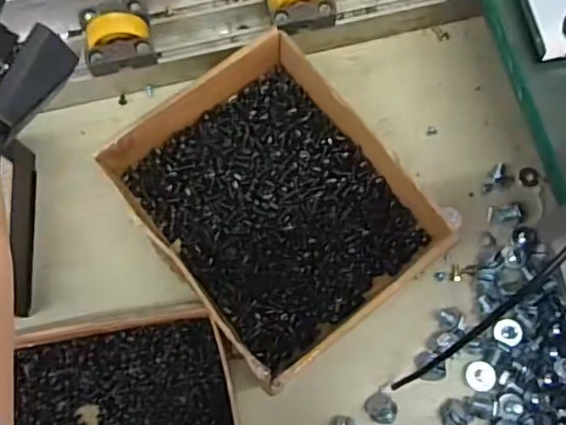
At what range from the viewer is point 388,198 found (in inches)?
17.02

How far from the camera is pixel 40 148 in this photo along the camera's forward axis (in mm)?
451

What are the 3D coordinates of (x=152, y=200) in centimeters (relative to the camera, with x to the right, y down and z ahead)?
(-10.4, -1.0, 43.2)

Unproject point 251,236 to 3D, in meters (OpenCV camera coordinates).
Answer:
(-0.025, 0.019, 0.422)

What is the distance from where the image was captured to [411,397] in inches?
16.31

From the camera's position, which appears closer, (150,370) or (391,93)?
(150,370)

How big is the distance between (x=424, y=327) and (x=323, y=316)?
0.083 metres

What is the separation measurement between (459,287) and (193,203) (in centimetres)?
22.1

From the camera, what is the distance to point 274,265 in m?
0.417

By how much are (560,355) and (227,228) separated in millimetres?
269

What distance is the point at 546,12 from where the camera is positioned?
0.373 meters

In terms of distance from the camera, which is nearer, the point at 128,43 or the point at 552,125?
the point at 552,125

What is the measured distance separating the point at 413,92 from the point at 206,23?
0.620 feet

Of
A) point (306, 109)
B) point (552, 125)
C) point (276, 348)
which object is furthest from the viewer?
point (306, 109)

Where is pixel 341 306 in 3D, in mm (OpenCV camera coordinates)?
(45, 72, 415)

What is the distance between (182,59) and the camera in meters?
0.443

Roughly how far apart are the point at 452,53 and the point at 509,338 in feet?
0.814

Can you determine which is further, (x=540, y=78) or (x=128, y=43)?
(x=128, y=43)

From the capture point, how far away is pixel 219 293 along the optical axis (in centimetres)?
41.2

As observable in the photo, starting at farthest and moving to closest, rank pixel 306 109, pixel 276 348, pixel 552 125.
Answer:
pixel 306 109
pixel 276 348
pixel 552 125

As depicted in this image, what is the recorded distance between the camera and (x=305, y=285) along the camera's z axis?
0.415 m

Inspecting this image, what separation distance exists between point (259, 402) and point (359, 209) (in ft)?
0.542

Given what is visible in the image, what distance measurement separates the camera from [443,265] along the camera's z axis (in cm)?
43.3
